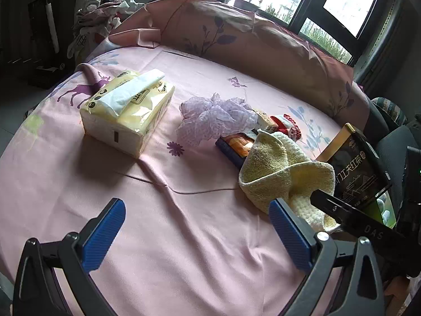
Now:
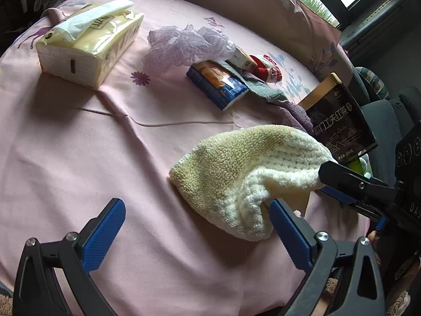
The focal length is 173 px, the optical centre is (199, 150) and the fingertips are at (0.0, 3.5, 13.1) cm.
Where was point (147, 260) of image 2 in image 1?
[178, 301]
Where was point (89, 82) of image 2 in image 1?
[130, 151]
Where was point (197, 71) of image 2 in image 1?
[225, 142]
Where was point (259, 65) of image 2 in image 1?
[280, 127]
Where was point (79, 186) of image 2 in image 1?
[124, 240]
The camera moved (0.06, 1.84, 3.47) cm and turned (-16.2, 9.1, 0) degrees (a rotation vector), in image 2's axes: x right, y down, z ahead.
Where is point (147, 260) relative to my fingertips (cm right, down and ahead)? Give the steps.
Same point in image 1: (178, 301)
Lens distortion: too large to triangulate
Estimated depth ≈ 11.3 cm
Right of the camera ≈ -4.2 cm
Down from the camera ≈ 8.8 cm
From the fingertips = (right, down, depth) - fingertips = (-4.2, 8.8, 11.3) - (0.0, 3.5, 13.1) = (-4.2, 5.3, -1.8) cm
Between the fingers? no
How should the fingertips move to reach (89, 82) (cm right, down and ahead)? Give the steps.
Same point in image 1: (130, 151)
Lens distortion: too large to triangulate
Estimated depth ≈ 14.3 cm
Right of the camera ≈ -11.4 cm
Down from the camera ≈ -7.1 cm
From the fingertips = (right, down, depth) - fingertips = (-11.4, -7.1, 14.3) - (0.0, 3.5, 13.1) = (-11.4, -10.6, 1.2) cm
Between the fingers? no
